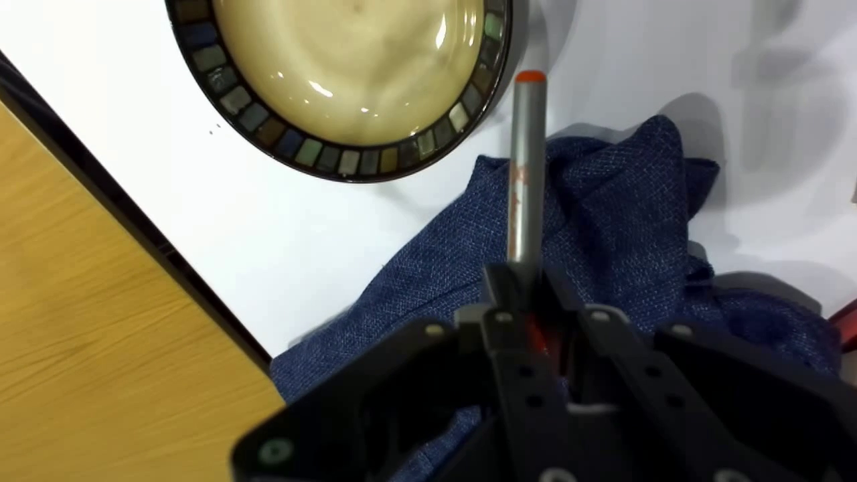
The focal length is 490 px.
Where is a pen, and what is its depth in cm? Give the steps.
Position in the image: (528, 168)
Edges: (521, 282), (533, 69)
Size in pixels = √((533 - 521)² + (282 - 69)²) = 213 px
Real size ≈ 6.5 cm
Distance from the camera = focal length × real size / size in pixels = 490 × 6.5 / 213 = 15.0 cm
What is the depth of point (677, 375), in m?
0.10
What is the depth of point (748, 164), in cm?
35.1
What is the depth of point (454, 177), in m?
0.39
